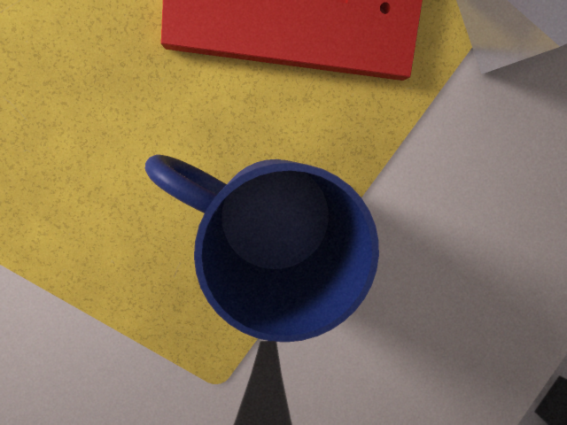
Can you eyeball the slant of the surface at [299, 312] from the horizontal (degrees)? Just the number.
90
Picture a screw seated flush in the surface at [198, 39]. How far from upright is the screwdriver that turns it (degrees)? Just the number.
0
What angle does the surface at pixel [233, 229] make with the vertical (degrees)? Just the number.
90
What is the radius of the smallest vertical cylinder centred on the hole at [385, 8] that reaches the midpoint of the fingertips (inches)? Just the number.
6
